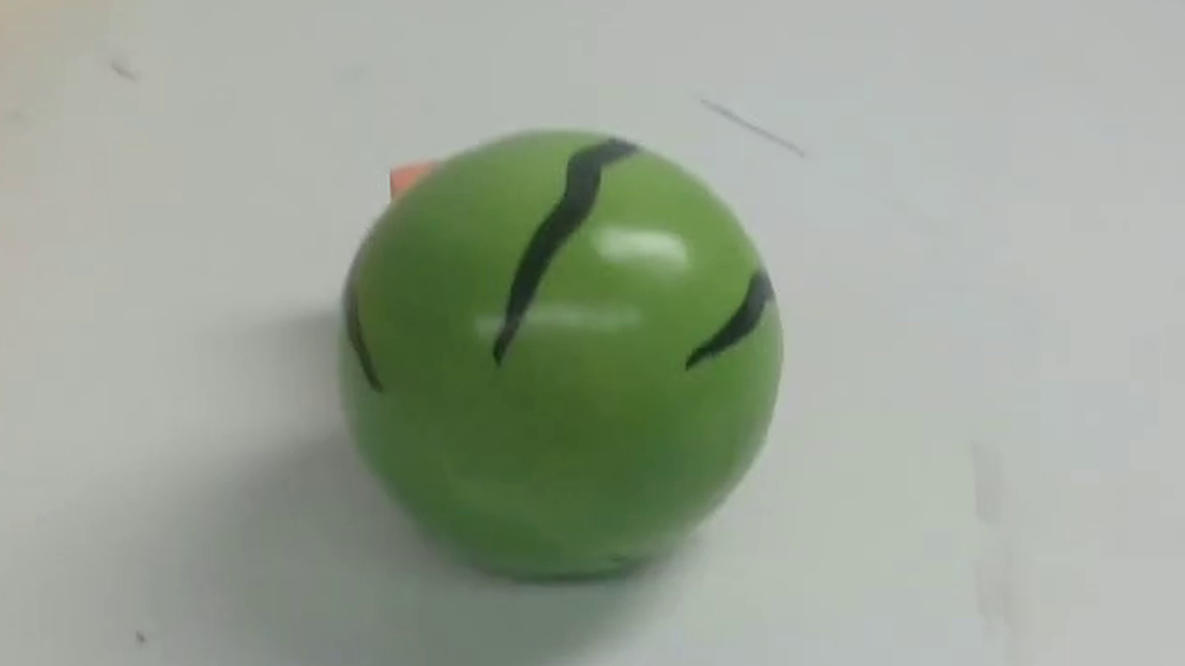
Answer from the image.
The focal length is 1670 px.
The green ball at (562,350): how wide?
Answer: I'd put it at 7.2 cm.
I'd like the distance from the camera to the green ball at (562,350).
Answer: 25.5 cm, roughly.
